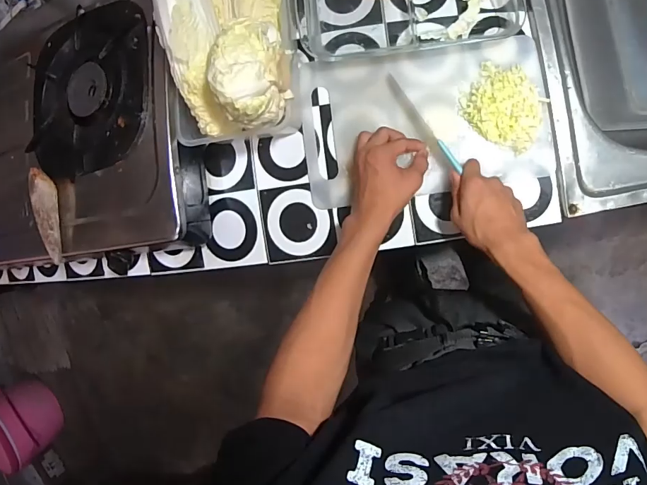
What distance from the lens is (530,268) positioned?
0.400 meters

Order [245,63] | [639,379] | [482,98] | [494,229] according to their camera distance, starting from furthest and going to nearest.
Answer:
[482,98] → [494,229] → [245,63] → [639,379]

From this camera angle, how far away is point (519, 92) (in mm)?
482

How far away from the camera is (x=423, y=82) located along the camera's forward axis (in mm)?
526

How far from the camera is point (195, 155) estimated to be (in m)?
0.549

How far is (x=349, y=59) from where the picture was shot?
0.539m

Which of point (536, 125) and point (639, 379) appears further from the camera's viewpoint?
point (536, 125)

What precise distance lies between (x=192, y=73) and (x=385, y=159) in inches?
9.42

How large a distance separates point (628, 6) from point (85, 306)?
2071 mm

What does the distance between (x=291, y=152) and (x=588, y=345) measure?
0.428 meters

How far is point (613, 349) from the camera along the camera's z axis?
32.4 centimetres

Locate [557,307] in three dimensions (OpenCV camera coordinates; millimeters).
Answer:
(218, 68, 368)

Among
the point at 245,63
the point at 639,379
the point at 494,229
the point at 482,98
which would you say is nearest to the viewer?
the point at 639,379

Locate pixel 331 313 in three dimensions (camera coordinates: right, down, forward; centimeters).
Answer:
(0.6, 6.9, 42.5)

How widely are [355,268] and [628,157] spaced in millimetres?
403

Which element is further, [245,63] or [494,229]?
[494,229]

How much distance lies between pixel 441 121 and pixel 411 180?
0.104 metres

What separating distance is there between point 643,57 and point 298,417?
61.6cm

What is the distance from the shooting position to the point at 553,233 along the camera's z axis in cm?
131.8

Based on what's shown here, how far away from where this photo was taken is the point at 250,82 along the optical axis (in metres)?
0.398

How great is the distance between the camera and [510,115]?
0.488 m

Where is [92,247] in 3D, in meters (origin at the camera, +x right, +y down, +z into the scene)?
(-0.321, 0.018, 0.538)
